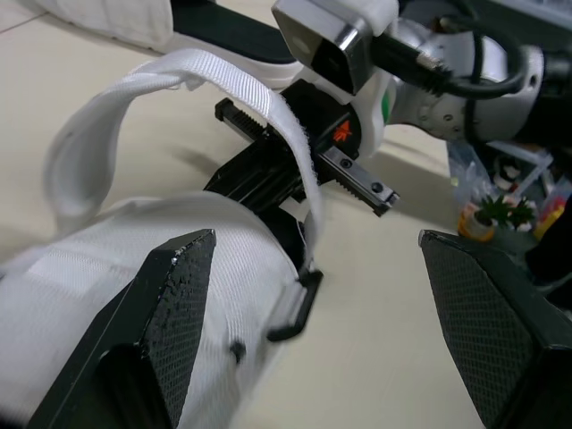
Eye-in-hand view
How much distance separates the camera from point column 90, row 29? 0.328 m
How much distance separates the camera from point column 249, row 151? 0.185 m
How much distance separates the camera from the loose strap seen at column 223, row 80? 0.118 m
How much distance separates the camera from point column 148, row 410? 0.063 m
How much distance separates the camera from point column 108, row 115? 0.118 m
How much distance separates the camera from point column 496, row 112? 0.218 m
